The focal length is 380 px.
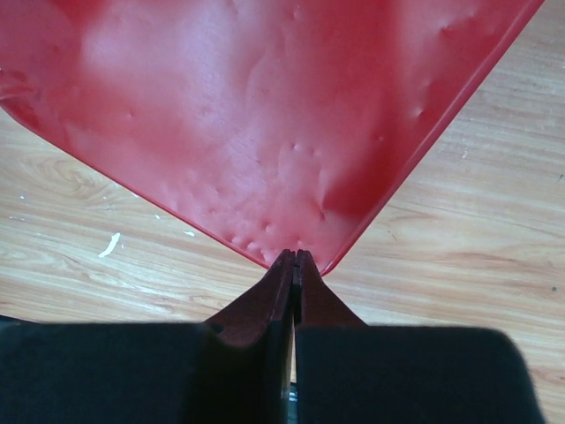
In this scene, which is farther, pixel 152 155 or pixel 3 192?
pixel 3 192

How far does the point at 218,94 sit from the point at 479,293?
21.7cm

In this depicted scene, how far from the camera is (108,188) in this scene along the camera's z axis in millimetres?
279

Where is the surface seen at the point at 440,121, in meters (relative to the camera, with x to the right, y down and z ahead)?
(0.060, -0.034, 0.138)

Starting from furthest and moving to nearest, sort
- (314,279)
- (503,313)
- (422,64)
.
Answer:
1. (503,313)
2. (422,64)
3. (314,279)

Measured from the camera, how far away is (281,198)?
0.170 m

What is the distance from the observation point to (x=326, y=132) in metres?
0.151

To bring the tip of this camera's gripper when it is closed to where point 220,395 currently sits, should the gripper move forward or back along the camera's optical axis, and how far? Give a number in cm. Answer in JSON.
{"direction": "back", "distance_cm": 10.7}

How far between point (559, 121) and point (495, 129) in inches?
1.27

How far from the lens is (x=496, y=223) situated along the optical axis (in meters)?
0.226

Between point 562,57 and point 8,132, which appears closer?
point 562,57

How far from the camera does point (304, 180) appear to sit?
0.163 metres

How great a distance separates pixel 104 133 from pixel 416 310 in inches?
9.00

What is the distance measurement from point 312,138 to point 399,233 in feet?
0.394

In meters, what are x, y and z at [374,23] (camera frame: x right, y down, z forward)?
(0.032, -0.066, 0.129)

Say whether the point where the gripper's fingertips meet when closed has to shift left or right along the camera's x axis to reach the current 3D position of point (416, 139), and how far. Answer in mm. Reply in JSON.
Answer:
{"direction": "right", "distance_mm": 46}

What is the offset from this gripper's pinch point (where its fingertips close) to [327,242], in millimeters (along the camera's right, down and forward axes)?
(15, -5, 24)

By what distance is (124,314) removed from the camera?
341mm

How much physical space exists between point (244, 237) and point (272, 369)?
139mm

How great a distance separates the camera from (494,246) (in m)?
0.234

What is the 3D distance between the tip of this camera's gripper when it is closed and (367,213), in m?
0.039

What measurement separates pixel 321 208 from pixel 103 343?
138 millimetres

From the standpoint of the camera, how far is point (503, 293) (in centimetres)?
24.9

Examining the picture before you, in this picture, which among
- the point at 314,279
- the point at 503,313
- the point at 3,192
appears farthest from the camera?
the point at 3,192

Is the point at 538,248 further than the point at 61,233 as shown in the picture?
No

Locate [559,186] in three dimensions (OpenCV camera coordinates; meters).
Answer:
(0.161, -0.015, 0.207)

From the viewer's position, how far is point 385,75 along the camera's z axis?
136 mm
